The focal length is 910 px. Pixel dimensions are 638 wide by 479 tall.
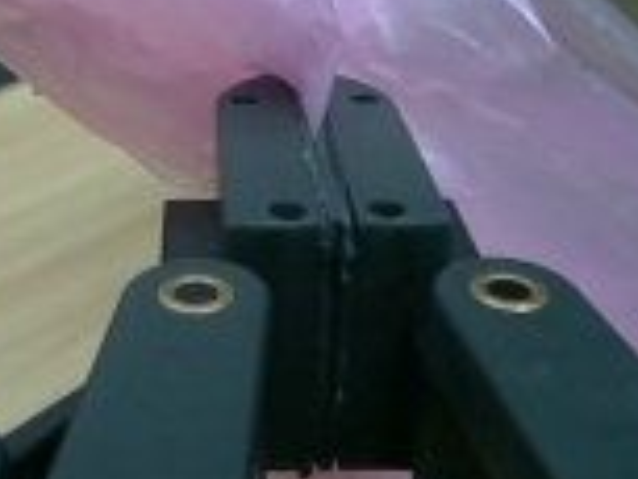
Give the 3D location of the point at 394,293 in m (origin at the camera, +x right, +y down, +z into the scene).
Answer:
(0.007, 0.005, 0.086)

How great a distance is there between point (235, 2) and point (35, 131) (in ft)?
1.126

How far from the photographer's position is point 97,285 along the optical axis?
1.103 feet

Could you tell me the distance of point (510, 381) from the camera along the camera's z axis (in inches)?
2.67

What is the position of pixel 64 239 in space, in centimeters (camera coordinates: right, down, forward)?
(-10.3, 0.0, 35.8)

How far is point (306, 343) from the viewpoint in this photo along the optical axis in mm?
86

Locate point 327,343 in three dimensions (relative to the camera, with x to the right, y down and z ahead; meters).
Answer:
(0.000, 0.010, 0.089)

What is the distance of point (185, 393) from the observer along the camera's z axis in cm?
6.4

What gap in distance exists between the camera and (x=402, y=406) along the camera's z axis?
90mm

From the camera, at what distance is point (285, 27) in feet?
0.349

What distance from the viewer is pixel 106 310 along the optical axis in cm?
32.7

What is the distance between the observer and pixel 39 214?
37.2cm

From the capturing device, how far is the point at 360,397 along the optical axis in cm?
8.9

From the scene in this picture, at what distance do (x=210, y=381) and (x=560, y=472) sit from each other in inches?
0.94
